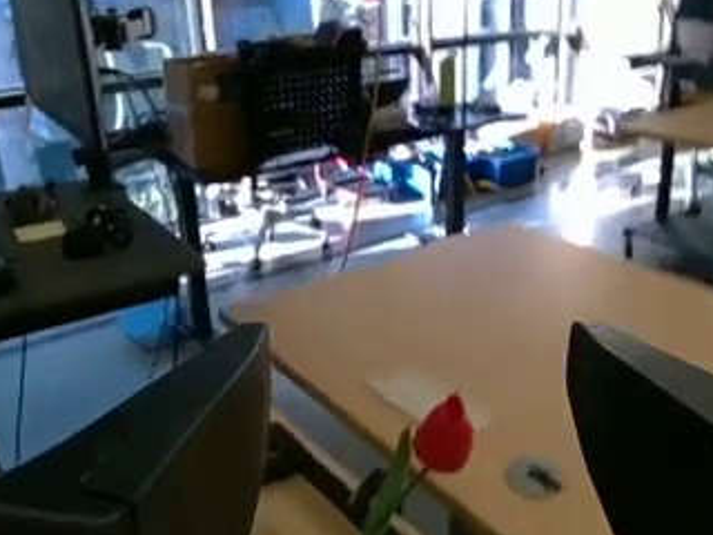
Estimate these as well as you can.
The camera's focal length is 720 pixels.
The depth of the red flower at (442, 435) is 0.45 metres.
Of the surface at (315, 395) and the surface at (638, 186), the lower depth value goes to the surface at (315, 395).
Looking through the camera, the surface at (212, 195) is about 3.72 metres away.
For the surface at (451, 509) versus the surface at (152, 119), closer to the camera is the surface at (451, 509).
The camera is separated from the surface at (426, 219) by 4.07 metres.
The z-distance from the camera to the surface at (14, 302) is 1.05 metres.
